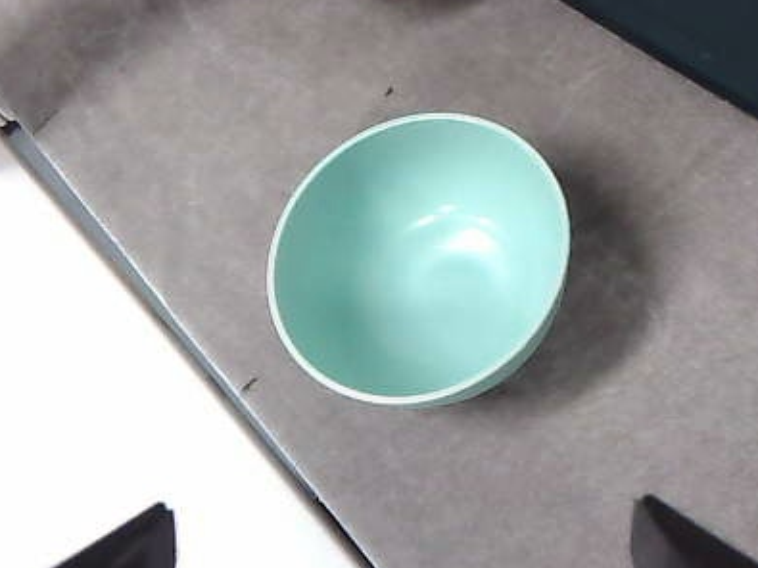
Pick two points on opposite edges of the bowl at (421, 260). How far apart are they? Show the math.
Actual size ≈ 11.8 cm
Edge pixels: (267, 260), (568, 260)
Apparent size = 568 - 267 = 301 px
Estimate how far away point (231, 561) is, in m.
0.368
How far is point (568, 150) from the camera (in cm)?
38.3
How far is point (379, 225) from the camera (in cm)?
37.5
